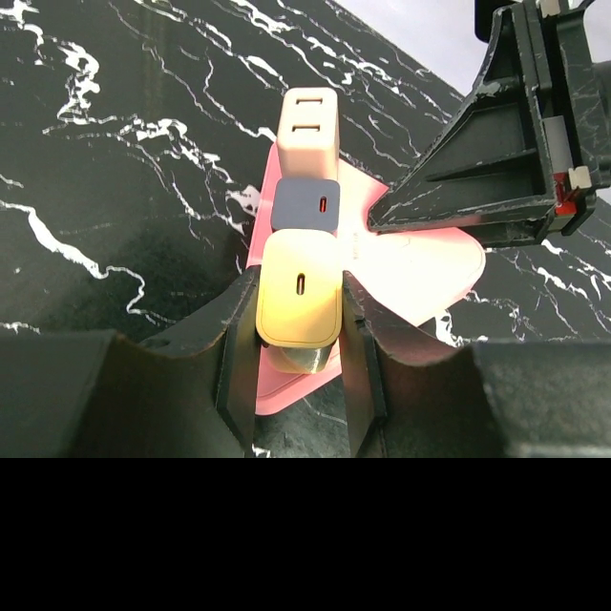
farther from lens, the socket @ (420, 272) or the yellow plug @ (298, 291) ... The socket
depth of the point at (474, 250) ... 182 mm
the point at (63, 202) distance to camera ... 190 mm
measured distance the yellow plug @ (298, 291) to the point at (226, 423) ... 52 mm
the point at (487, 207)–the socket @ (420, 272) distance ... 42 mm
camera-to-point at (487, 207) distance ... 163 mm
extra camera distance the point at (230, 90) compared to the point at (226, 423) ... 188 mm
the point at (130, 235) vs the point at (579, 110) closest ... The point at (579, 110)
